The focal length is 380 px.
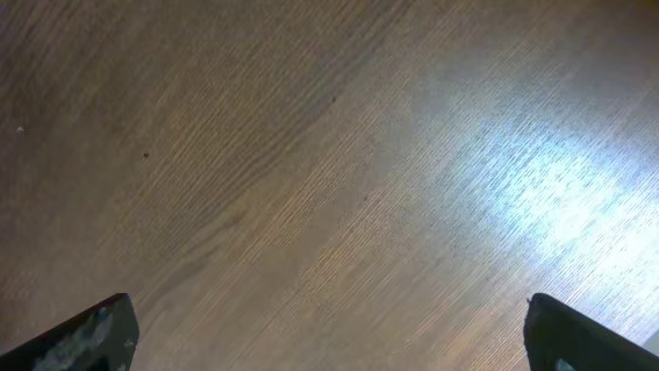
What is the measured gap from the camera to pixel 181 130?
0.27 metres

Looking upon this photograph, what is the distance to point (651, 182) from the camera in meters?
0.32

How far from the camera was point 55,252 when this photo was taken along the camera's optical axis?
0.29 m

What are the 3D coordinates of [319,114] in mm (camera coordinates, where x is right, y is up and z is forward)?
(-8, 53, 279)

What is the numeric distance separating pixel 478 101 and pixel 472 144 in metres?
0.03

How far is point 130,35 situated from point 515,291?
14.43 inches

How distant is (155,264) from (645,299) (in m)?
0.43

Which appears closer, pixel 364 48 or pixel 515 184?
pixel 364 48

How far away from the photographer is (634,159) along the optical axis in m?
0.31

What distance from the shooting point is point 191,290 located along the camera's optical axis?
1.001ft

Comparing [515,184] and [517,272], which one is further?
[517,272]

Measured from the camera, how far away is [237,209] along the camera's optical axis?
29.2 cm

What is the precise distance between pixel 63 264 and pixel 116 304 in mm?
258

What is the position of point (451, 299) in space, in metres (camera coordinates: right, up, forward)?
(0.106, -0.099, 0.328)

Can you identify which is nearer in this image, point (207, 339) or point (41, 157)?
point (41, 157)

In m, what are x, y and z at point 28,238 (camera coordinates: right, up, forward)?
(-0.225, -0.040, 0.283)

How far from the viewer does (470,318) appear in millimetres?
335

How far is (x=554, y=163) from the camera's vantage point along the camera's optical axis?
30.5 cm

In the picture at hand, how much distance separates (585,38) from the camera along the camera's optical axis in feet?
0.93

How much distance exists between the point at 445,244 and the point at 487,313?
8.0 centimetres

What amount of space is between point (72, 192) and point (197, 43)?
143mm
